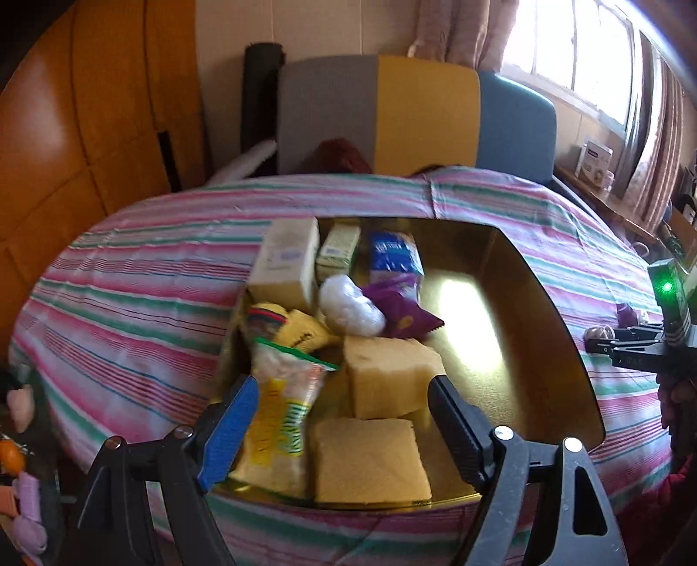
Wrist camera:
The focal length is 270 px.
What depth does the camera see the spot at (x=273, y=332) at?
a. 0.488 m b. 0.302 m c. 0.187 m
c. 0.187 m

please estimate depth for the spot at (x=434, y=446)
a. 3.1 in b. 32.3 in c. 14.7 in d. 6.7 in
d. 6.7 in

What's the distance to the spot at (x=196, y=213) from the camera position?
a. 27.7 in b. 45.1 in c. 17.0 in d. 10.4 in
c. 17.0 in

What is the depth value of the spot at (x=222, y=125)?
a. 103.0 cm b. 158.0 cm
a. 103.0 cm

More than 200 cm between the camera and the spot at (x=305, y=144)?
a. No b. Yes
a. No

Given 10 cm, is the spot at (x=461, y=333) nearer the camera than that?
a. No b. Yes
a. No

